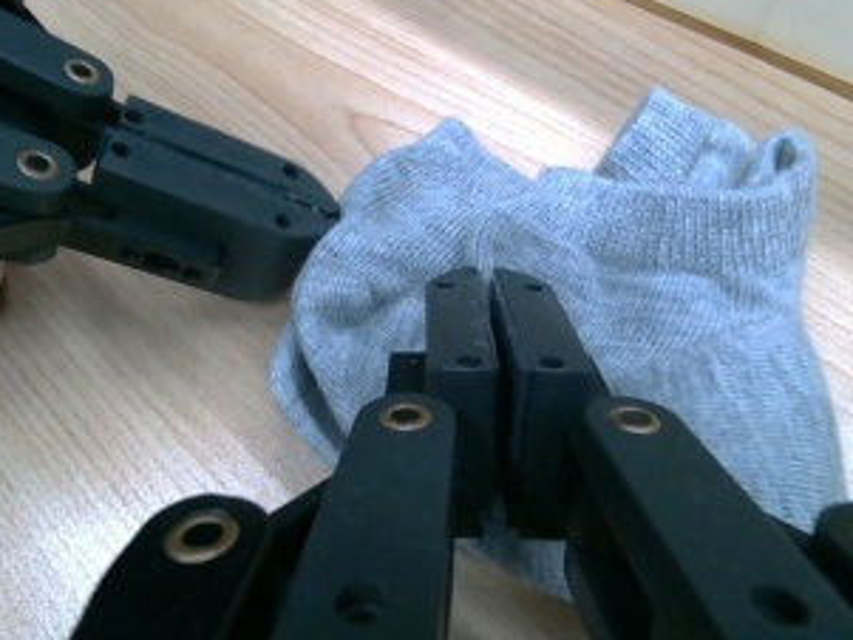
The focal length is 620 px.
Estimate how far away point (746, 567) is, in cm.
4.7
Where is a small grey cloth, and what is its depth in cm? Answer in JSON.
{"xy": [661, 236], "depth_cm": 9.1}
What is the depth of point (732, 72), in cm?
15.3
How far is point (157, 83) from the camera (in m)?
0.165
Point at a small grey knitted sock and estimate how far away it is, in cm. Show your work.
Position in the image: (417, 196)
Edges: (290, 417), (470, 136)
Size in the image = √((470 - 290)² + (417 - 136)²) = 334 px
Actual size ≈ 5.8 cm
Depth = focal length × actual size / size in the image = 620 × 5.8 / 334 = 10.8 cm
